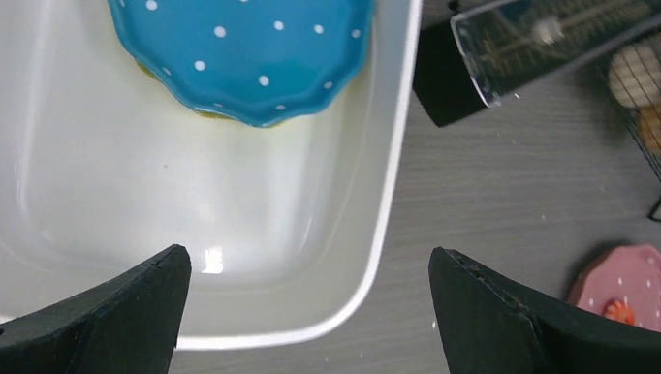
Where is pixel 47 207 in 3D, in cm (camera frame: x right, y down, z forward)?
(-20.1, 1.5, 29.0)

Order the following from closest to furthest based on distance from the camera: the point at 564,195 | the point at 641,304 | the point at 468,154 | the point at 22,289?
the point at 22,289, the point at 468,154, the point at 564,195, the point at 641,304

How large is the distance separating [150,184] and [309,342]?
18.8 cm

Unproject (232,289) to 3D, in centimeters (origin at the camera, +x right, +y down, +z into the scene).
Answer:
(-7.8, 8.1, 32.8)

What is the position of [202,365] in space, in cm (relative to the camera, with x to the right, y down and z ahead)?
(-10.4, 14.4, 32.9)

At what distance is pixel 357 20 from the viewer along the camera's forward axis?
1.118ft

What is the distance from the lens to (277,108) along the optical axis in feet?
1.025

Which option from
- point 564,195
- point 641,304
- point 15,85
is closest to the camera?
point 15,85

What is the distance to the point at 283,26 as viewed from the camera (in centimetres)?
32.3

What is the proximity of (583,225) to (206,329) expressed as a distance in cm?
43.4

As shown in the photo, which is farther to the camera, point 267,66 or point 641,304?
point 641,304

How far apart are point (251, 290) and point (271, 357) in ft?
0.218

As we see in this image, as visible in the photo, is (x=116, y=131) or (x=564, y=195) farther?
(x=564, y=195)

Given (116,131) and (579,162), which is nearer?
(116,131)

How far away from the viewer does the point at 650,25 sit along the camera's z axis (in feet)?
0.816

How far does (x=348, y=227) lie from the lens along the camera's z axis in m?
0.328

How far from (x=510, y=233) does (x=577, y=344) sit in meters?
0.405

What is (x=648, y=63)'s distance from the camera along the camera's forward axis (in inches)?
15.89

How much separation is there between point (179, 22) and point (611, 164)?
0.489 metres

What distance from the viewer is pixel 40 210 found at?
288 mm

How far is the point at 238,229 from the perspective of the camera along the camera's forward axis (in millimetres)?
338

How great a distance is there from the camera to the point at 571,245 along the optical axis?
0.475m
